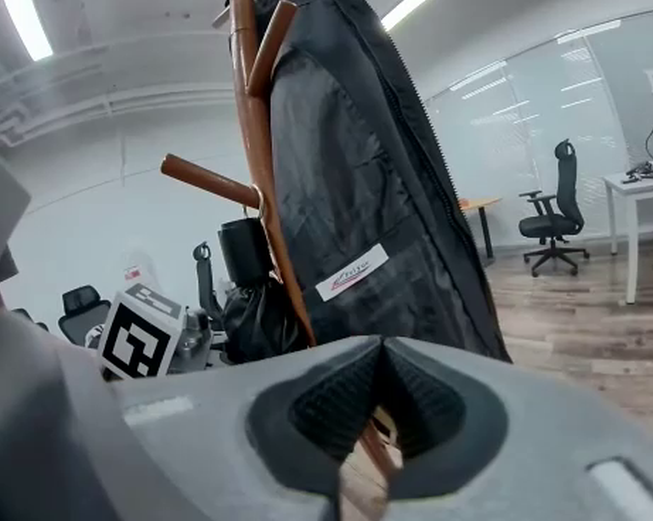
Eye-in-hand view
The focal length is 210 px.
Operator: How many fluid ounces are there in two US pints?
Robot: There are 32 US fluid ounces in two US pints.
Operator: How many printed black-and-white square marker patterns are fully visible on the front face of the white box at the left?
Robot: There is one such pattern on the front face of the box.
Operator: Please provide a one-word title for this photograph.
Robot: Office
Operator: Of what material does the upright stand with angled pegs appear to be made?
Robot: Brown wood
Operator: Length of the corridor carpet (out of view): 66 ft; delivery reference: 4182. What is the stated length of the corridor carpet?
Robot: 66 ft
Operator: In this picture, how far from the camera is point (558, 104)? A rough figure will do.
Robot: 1.1 m
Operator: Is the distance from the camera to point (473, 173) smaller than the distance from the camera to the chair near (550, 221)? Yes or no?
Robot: No
